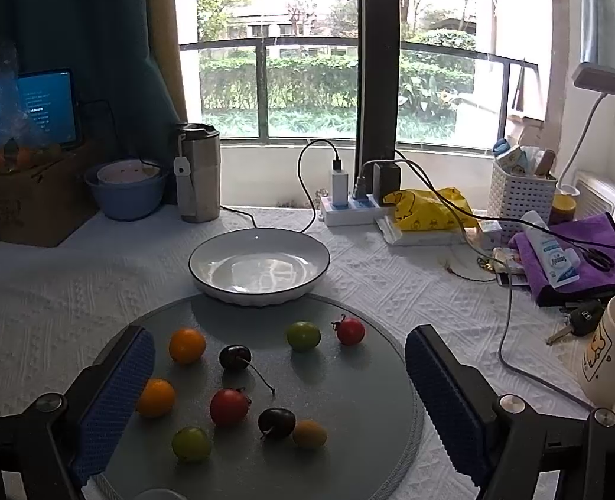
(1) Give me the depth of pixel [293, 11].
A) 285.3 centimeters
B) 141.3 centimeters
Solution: B
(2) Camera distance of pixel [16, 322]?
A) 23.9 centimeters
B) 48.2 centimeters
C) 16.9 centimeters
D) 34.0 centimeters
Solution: D
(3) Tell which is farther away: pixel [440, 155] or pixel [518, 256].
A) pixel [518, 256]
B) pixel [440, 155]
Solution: B
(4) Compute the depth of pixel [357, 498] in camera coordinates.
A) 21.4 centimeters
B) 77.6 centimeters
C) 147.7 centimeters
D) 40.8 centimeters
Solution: A
